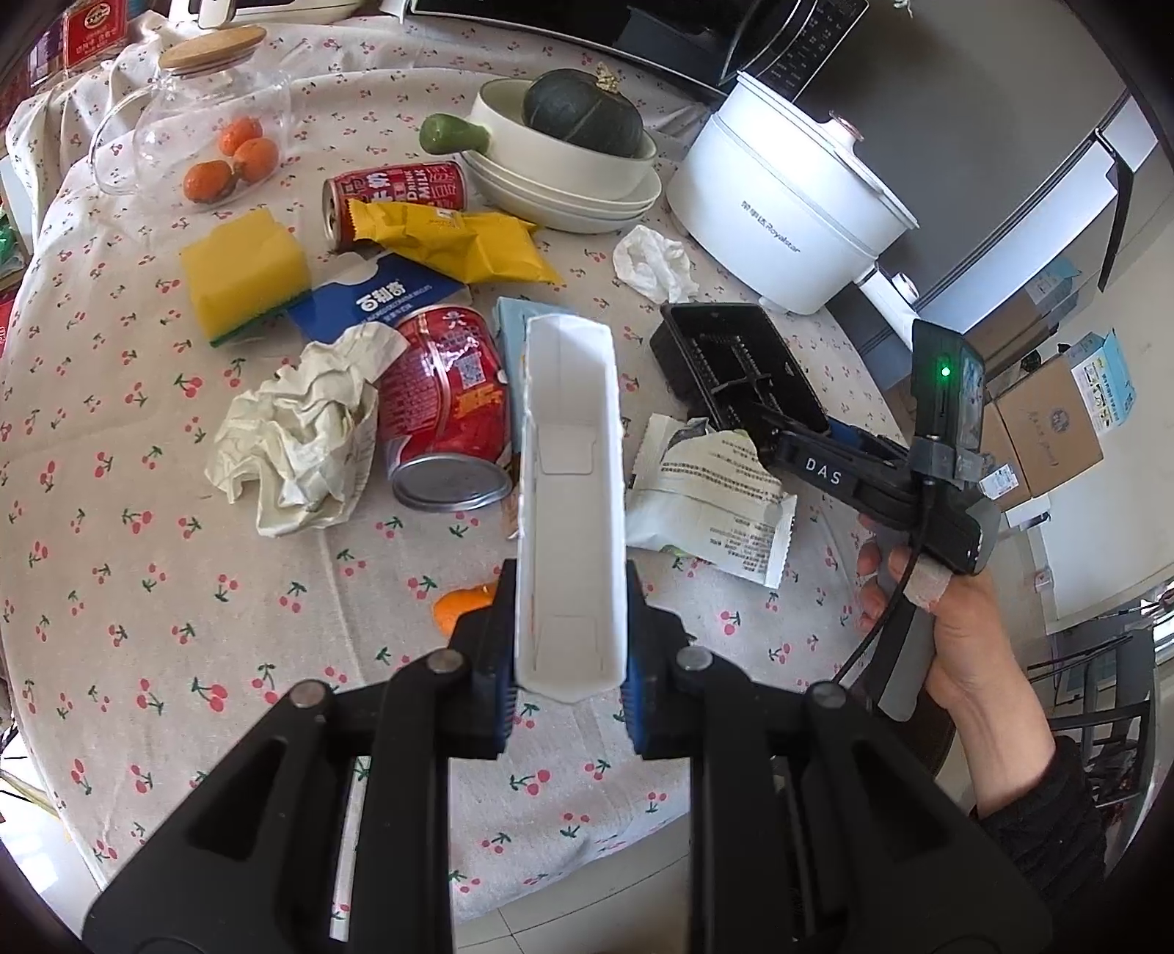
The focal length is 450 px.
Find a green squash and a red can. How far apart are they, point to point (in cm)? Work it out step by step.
Green squash: pixel (577, 107), depth ≈ 24.9 cm
Red can: pixel (442, 395), depth ≈ 18.1 cm
Gap in the image plane ≈ 23.3 cm
Depth gap = 24.9 - 18.1 = 6.8 cm
Distance = sqrt(gap in the image plane^2 + depth gap^2) = sqrt(23.3^2 + 6.8^2) = 24.3 cm
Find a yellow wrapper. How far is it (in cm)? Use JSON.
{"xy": [467, 246], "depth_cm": 21.3}
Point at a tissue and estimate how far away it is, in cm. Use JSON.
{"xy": [299, 435], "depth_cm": 14.8}
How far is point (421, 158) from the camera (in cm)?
30.5
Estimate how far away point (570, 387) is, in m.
0.11
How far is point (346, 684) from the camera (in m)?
0.15
